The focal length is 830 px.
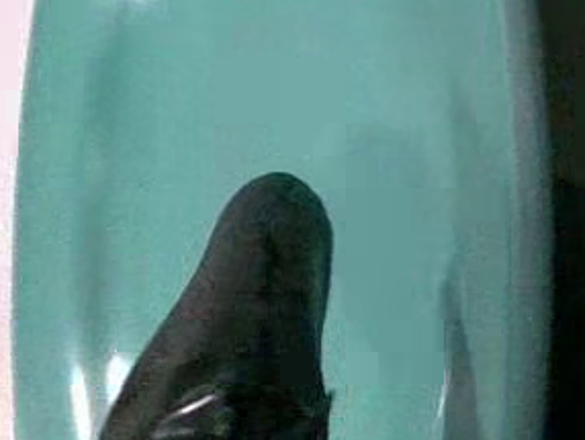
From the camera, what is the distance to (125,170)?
212 millimetres

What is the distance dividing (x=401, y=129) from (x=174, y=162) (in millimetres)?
85

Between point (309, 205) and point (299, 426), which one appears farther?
point (309, 205)

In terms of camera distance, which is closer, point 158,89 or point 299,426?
point 299,426

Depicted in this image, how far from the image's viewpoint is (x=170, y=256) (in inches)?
7.95

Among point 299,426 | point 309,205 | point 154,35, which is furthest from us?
point 154,35

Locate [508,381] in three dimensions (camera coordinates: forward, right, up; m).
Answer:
(0.063, 0.016, -0.012)

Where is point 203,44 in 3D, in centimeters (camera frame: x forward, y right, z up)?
(18.0, -1.9, 3.8)

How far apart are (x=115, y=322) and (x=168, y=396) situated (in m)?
0.16

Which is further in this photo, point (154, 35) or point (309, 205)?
point (154, 35)

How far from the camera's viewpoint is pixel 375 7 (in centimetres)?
12.3

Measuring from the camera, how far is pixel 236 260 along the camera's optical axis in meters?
0.08

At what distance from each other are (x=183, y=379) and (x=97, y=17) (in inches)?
6.39

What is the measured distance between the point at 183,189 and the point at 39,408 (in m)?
0.08

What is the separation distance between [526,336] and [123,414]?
3.3 centimetres

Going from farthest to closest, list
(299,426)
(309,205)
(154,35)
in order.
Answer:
(154,35)
(309,205)
(299,426)

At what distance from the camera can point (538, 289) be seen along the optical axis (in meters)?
0.06

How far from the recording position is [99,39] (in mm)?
212

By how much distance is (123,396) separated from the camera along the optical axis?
7.2 cm

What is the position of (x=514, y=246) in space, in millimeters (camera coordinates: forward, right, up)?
(63, 17, -2)

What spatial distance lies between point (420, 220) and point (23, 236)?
5.96 inches

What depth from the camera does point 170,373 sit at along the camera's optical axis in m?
0.07

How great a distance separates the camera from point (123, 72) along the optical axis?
208 millimetres
